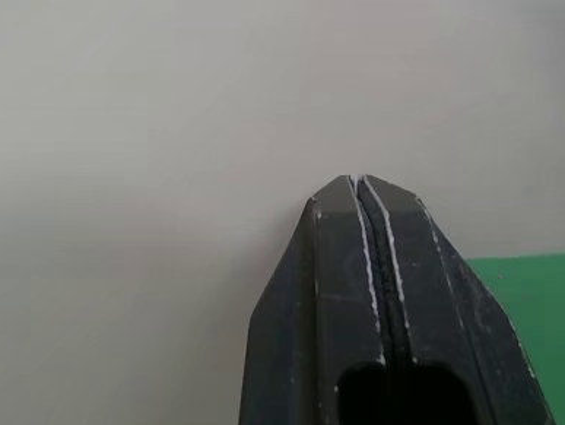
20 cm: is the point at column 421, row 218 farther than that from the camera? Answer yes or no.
no

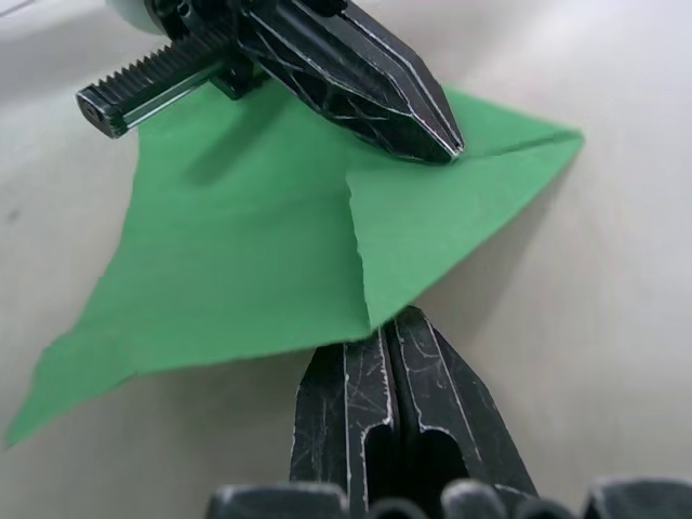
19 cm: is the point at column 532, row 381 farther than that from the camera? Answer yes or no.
no

